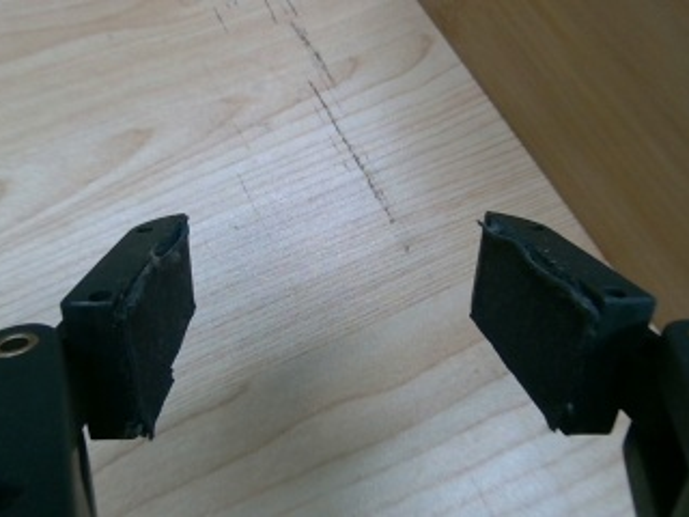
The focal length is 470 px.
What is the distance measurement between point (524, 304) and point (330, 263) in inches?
2.73

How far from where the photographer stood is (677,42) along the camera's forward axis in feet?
0.395

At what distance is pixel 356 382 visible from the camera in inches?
5.33

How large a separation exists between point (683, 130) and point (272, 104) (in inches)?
4.79

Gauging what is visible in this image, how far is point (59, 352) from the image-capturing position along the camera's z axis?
6.5cm

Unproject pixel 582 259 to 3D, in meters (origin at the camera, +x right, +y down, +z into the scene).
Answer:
(0.041, 0.000, 0.086)

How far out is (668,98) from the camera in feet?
0.418

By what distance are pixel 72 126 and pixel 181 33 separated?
56 mm

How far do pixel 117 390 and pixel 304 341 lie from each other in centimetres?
7.0

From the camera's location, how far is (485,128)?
0.579 ft

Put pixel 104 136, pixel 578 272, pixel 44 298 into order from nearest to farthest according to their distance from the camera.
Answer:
pixel 578 272
pixel 44 298
pixel 104 136

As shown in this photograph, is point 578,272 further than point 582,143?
No

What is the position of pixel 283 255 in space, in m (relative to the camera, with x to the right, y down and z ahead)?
(-0.020, -0.001, 0.146)

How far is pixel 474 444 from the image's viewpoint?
13.4 cm

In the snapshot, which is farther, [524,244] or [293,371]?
[293,371]

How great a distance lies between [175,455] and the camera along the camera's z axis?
120 mm

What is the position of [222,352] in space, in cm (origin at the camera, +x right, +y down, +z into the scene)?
(-3.5, 2.7, 13.2)

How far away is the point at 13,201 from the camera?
138mm

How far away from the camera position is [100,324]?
68 mm

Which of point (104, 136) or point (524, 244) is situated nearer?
point (524, 244)

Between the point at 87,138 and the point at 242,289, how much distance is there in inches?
2.99

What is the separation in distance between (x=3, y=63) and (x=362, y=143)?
133 millimetres

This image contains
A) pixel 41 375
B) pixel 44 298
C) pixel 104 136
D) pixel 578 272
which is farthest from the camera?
pixel 104 136
